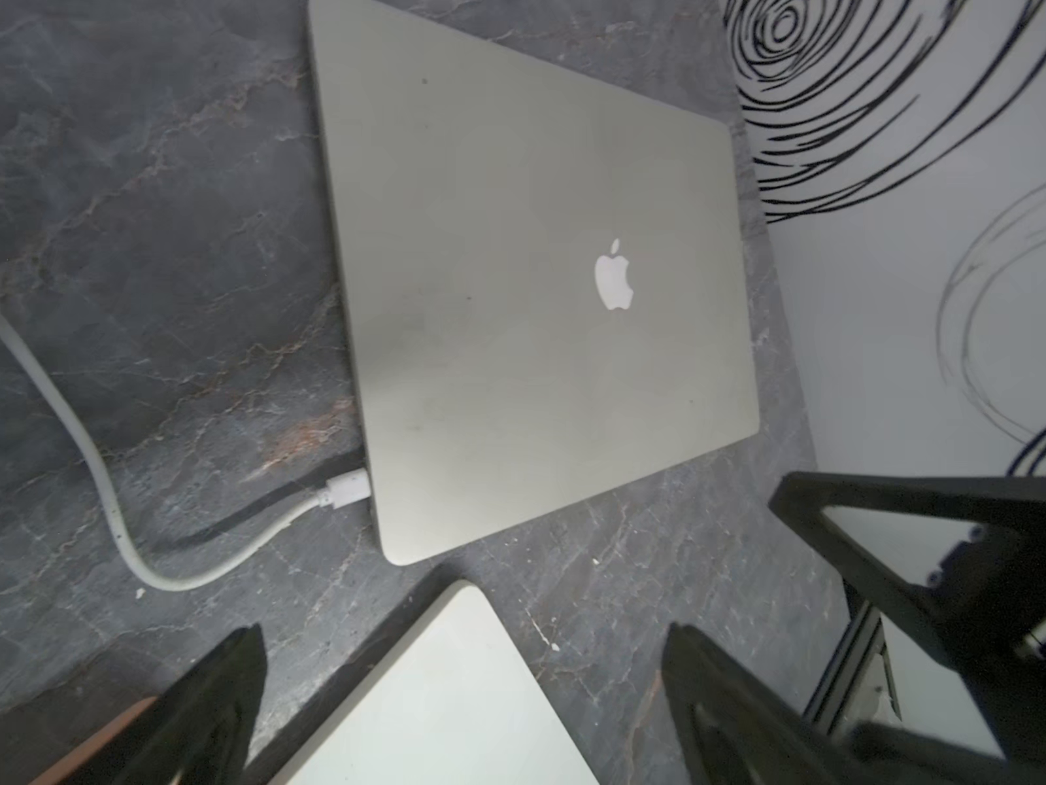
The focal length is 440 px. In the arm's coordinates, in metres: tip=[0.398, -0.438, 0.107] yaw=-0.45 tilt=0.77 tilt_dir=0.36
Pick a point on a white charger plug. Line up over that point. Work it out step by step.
White charger plug: pixel (347, 487)
Going straight down, the gripper lands at: (328, 548)
Offset right in the image ≈ 0.004 m
Offset up in the image ≈ 0.023 m
Image right, in the arm's axes = (cos(yaw), sin(yaw)) = (cos(-0.45), sin(-0.45)) = (0.900, -0.435)
Image up, in the arm's axes = (-sin(yaw), cos(yaw)) = (0.435, 0.900)
Move = offset right × image right + offset up × image up = 0.004 × (0.900, -0.435) + 0.023 × (0.435, 0.900) = (0.014, 0.019) m
Target = tip + move = (0.398, -0.438) + (0.014, 0.019) = (0.412, -0.419) m
Length of the move = √(0.014² + 0.019²) = 0.024 m
Lined up before moving (within 0.02 m)? 0.024 ≥ 0.02, so no
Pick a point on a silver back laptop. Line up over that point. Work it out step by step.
Silver back laptop: pixel (516, 286)
Going straight down, the gripper lands at: (328, 548)
Offset right in the image ≈ 0.084 m
Offset up in the image ≈ 0.107 m
Image right, in the arm's axes = (cos(yaw), sin(yaw)) = (cos(-0.45), sin(-0.45)) = (0.900, -0.435)
Image up, in the arm's axes = (-sin(yaw), cos(yaw)) = (0.435, 0.900)
Move = offset right × image right + offset up × image up = 0.084 × (0.900, -0.435) + 0.107 × (0.435, 0.900) = (0.122, 0.060) m
Target = tip + move = (0.398, -0.438) + (0.122, 0.060) = (0.520, -0.378) m
Length of the move = √(0.122² + 0.060²) = 0.136 m
Lined up before moving (within 0.02 m)? 0.136 ≥ 0.02, so no
